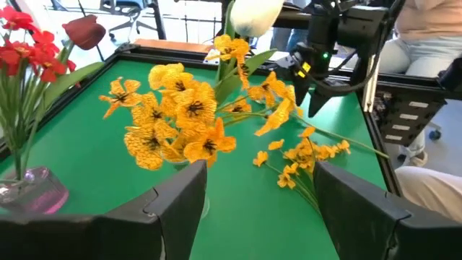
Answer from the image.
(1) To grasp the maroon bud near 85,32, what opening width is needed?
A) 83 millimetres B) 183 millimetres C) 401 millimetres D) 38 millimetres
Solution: D
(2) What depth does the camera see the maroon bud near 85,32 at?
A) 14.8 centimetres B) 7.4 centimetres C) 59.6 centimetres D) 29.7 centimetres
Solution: D
